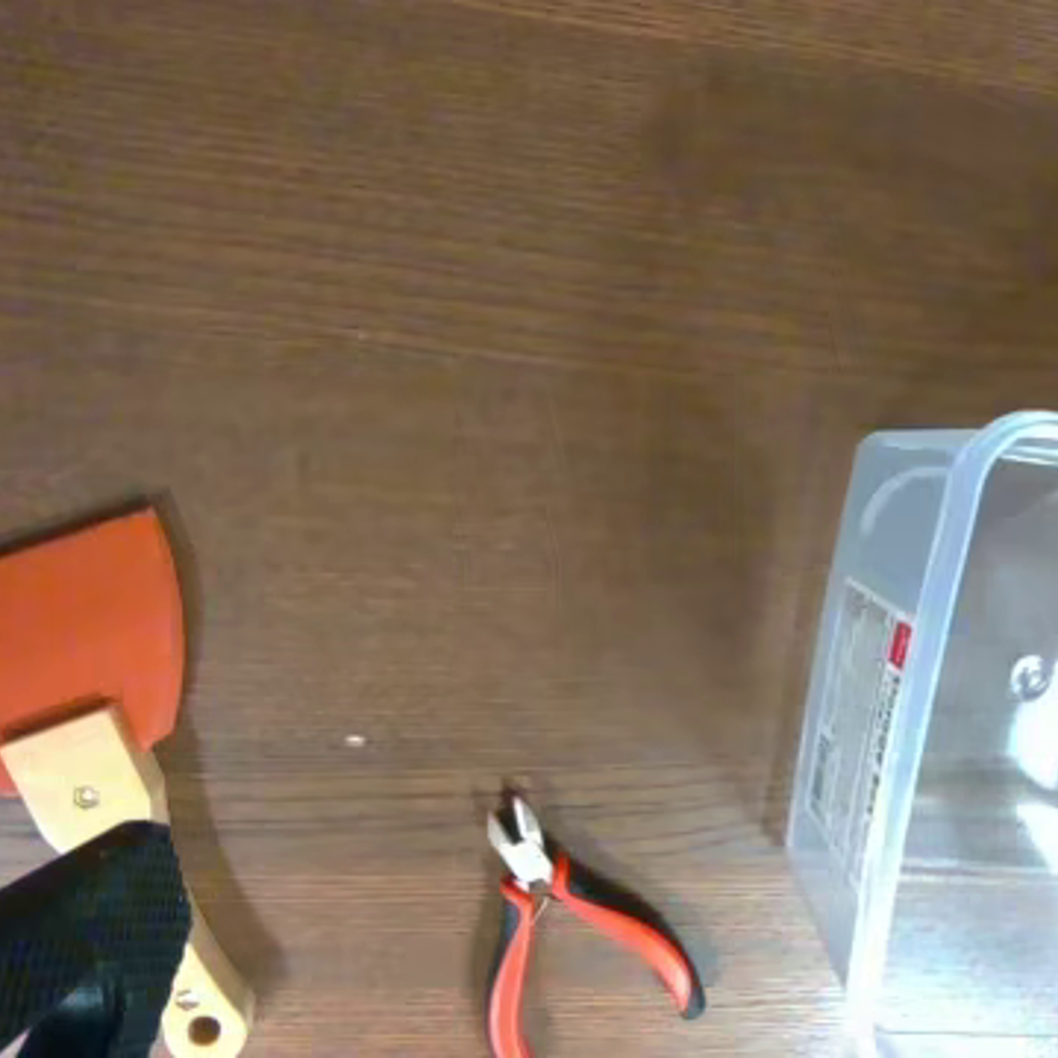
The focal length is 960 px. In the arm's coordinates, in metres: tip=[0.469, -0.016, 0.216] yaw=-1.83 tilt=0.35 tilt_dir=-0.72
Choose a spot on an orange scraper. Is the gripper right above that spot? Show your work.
Orange scraper: pixel (16, 656)
Spot straight below the gripper: (527, 536)
Offset right in the image ≈ -0.157 m
Offset up in the image ≈ -0.034 m
Image right, in the arm's axes = (cos(yaw), sin(yaw)) = (cos(-1.83), sin(-1.83)) = (-0.256, -0.967)
Image up, in the arm's axes = (-sin(yaw), cos(yaw)) = (0.967, -0.256)
Move = offset right × image right + offset up × image up = -0.157 × (-0.256, -0.967) + (-0.034) × (0.967, -0.256) = (0.007, 0.161) m
New position = tip + move = (0.469, -0.016) + (0.007, 0.161) = (0.476, 0.145) m
Distance to move = √(0.007² + 0.161²) = 0.161 m
Lined up (within 0.02 m)? 0.161 ≥ 0.02, so no
